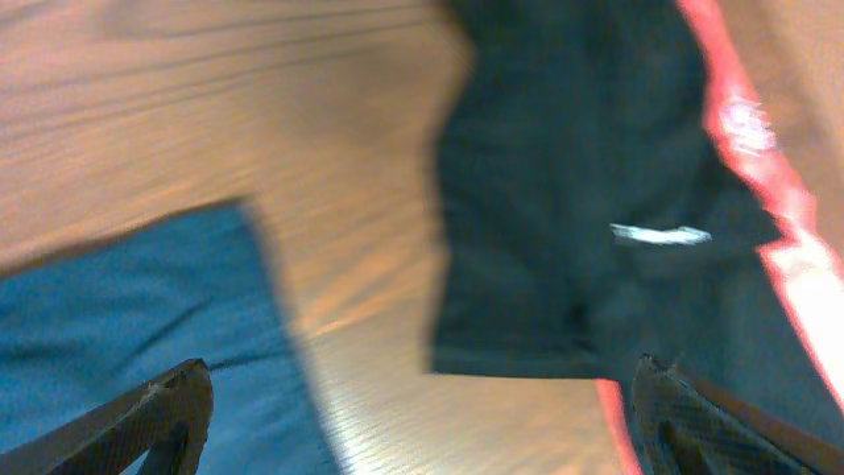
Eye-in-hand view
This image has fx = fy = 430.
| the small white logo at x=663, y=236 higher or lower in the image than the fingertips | higher |
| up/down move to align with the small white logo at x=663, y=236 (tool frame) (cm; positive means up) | -7 |
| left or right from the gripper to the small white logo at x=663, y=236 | right |
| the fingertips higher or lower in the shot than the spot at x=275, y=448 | higher |
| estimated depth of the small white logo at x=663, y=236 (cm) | 33 |
